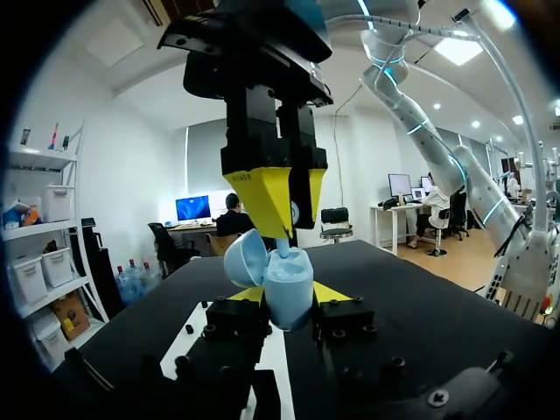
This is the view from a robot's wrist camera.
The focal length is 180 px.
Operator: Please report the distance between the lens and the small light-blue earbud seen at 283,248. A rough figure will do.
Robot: The camera is 0.1 m from the small light-blue earbud seen at 283,248.
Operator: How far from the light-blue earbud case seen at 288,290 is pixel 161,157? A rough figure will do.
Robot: Estimated: 3.3 m.
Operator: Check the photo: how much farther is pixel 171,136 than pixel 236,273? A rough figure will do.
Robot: That's about 2.6 m.
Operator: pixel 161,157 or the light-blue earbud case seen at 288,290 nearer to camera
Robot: The closer one is the light-blue earbud case seen at 288,290.
